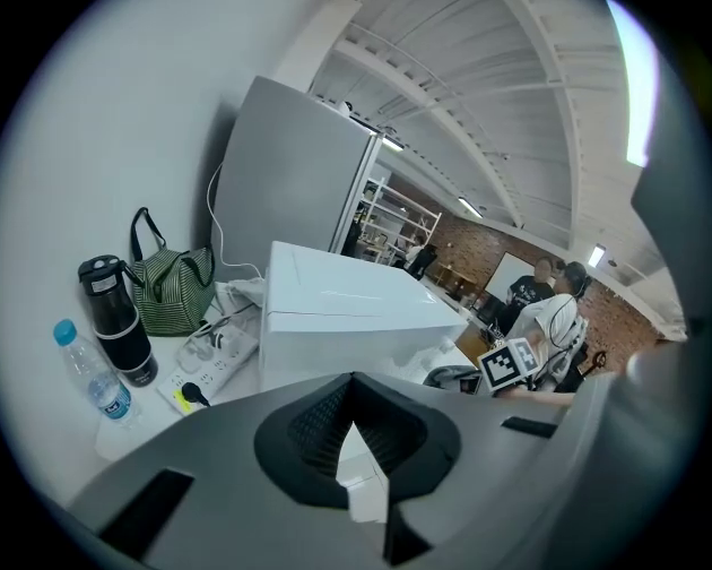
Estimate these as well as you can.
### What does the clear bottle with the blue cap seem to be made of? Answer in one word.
Plastic

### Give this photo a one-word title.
Workspace

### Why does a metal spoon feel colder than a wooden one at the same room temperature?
Metal conducts heat away from your hand faster than wood does.

### please estimate depth for the spot at 494,179
Reply in plain English.
Roughly 2.315 meters.

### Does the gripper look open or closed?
Closed, or nearly so

